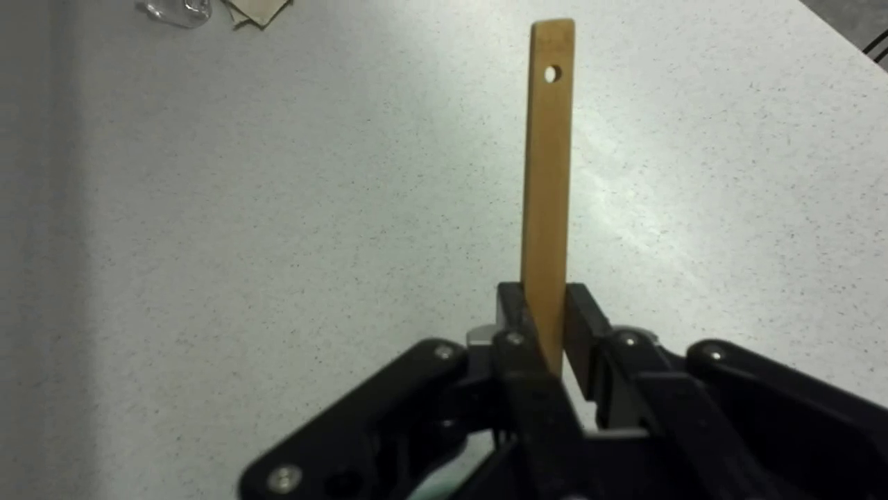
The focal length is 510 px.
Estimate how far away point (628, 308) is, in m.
0.309
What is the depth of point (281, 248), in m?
0.383
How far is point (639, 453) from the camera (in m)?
0.091
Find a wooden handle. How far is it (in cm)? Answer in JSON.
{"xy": [550, 87], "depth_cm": 15.6}
